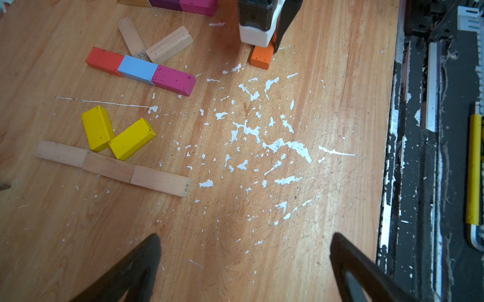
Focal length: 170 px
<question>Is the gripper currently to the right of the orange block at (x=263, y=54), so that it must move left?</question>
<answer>No.</answer>
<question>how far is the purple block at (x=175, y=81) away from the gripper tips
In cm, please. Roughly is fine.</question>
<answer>24</answer>
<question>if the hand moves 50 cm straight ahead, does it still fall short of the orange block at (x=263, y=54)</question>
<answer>No.</answer>
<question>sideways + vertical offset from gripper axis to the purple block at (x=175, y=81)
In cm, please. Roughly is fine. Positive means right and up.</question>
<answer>(-11, 5)</answer>
